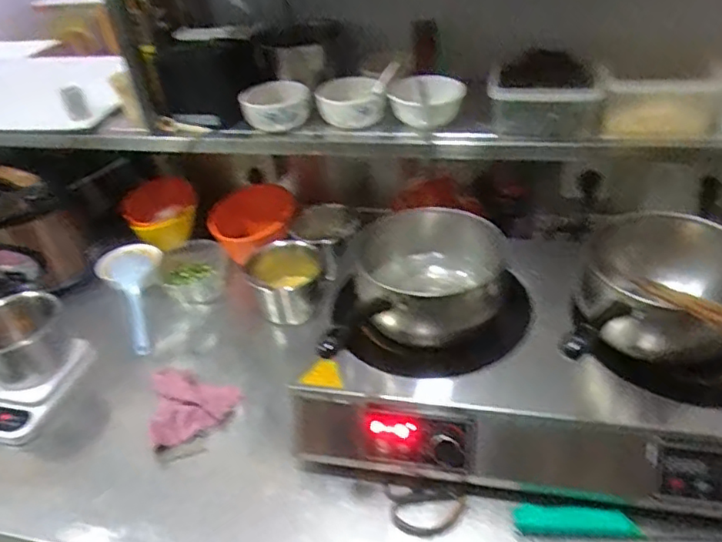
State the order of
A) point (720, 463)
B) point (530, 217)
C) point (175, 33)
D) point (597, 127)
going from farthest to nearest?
point (530, 217) > point (175, 33) > point (597, 127) > point (720, 463)

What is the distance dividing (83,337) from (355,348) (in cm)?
50.0

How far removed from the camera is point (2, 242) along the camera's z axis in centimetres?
102.1

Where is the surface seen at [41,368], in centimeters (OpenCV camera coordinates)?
(-50.4, 15.4, 92.2)

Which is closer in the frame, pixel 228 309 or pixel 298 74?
pixel 298 74

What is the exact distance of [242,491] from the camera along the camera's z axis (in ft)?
2.56

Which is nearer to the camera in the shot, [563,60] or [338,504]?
[338,504]

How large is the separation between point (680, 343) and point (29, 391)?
2.983 feet

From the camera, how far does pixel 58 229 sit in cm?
118.6

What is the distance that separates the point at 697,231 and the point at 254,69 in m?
0.83

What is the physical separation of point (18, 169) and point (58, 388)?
40.1cm

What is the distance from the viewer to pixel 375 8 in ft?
3.31

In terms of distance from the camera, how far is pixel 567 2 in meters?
0.95

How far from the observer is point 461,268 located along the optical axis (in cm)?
82.2

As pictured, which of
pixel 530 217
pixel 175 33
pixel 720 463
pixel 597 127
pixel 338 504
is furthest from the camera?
pixel 530 217

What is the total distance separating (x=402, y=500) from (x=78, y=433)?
53.0 cm

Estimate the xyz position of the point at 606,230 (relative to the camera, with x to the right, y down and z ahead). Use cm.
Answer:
(33.0, -5.4, 78.7)

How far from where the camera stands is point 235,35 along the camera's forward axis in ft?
3.33

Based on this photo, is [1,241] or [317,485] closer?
[317,485]

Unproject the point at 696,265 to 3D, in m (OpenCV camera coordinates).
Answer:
(0.431, -0.007, 0.749)

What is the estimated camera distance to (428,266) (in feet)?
2.73

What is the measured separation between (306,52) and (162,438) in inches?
25.91

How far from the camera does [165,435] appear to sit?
2.685ft
